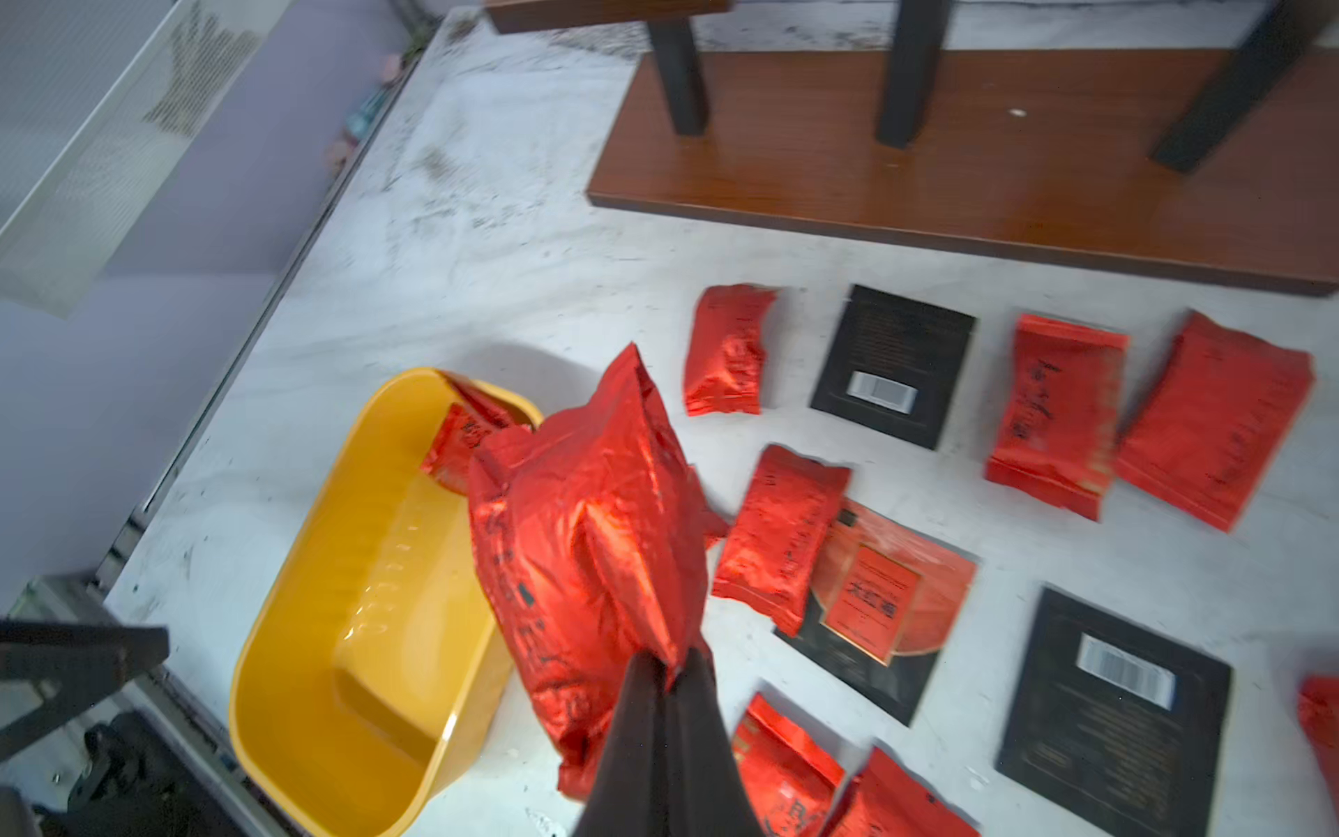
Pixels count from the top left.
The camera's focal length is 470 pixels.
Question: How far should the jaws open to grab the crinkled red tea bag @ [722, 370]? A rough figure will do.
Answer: 52mm

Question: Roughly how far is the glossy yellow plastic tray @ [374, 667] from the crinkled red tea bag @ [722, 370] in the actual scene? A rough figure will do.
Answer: 320mm

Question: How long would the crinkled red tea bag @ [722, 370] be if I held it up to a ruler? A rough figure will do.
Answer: 87mm

